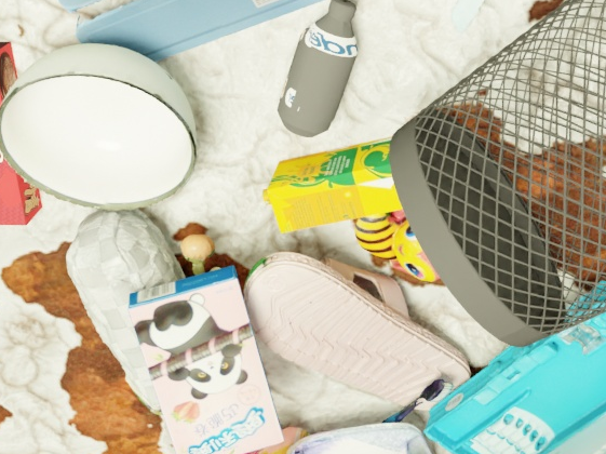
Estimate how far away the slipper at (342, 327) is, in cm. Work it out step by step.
Edges: (244, 286), (469, 370)
True size parallel to the image plane ≈ 20.9 cm
Size in pixels = sqrt((469 - 244)^2 + (370 - 286)^2) = 240 px
Focal length ≈ 990 px
Distance from the camera = focal length * true size / size in pixels = 990 * 20.9 / 240 = 86.2 cm
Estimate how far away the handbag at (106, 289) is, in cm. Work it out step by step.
Edges: (75, 237), (159, 411)
True size parallel to the image plane ≈ 16.4 cm
Size in pixels = sqrt((159 - 75)^2 + (411 - 237)^2) = 193 px
Distance from the camera = focal length * true size / size in pixels = 990 * 16.4 / 193 = 84.1 cm
